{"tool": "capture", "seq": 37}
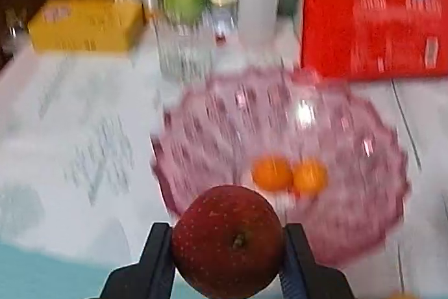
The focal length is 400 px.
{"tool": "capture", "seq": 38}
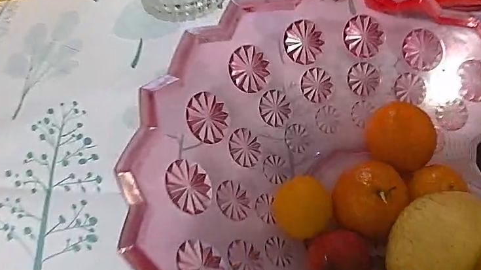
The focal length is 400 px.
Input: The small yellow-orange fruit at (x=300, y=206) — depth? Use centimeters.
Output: Roughly 21.3 centimeters
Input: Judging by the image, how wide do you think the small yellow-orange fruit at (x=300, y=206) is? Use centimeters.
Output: Roughly 3.3 centimeters
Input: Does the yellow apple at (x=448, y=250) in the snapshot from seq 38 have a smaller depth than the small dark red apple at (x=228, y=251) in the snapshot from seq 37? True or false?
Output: False
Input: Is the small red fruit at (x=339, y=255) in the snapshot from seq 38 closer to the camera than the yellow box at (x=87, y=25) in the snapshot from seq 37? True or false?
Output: True
